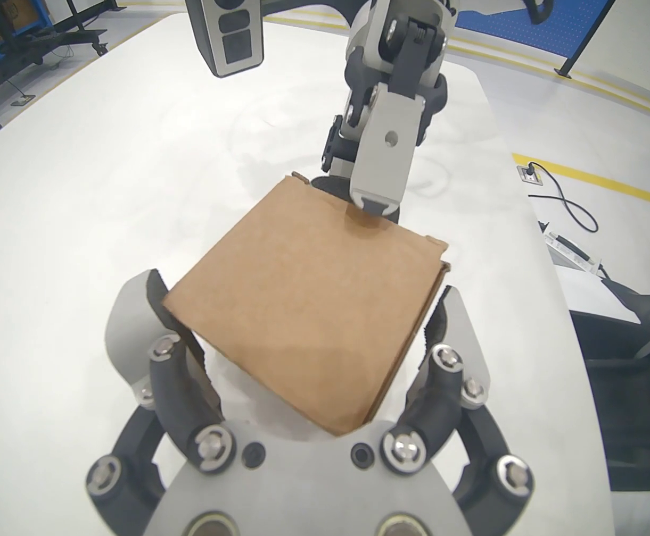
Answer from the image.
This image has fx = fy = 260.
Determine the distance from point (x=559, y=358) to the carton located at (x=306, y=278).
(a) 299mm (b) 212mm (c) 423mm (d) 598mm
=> b
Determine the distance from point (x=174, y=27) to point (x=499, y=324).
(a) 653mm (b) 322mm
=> a
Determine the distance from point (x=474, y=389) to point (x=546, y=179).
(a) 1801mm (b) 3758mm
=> a
